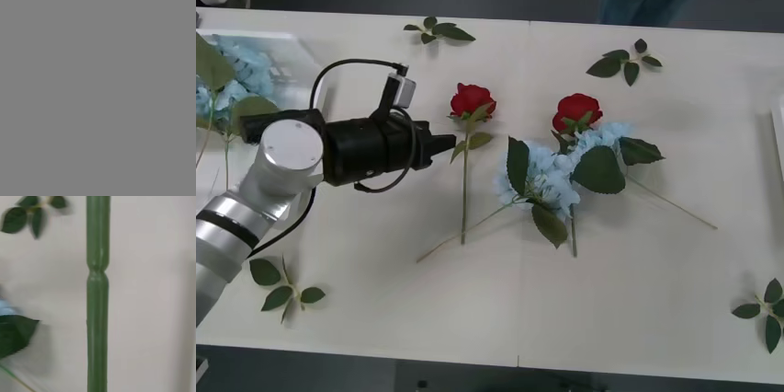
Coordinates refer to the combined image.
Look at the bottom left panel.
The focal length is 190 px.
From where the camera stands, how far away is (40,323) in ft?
1.072

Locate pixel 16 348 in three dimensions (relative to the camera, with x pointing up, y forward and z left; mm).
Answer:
(-86, 288, 130)

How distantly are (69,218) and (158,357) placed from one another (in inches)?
10.72

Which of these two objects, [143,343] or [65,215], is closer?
[143,343]

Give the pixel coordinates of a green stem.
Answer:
(97, 299)

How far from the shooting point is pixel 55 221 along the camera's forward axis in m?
0.346

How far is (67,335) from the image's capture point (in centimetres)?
30.7

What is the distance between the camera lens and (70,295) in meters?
0.316

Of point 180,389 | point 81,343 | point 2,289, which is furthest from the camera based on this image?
point 2,289

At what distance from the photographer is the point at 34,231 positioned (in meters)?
0.356

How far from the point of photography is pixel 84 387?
0.932 ft

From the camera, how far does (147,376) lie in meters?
0.257

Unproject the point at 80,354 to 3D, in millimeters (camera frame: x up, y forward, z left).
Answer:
(-99, 294, 29)

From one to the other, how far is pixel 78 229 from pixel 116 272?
0.345ft

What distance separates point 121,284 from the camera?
0.290m

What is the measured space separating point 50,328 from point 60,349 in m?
0.040

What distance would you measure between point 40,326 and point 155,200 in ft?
0.908

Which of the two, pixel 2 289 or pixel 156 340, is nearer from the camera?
pixel 156 340
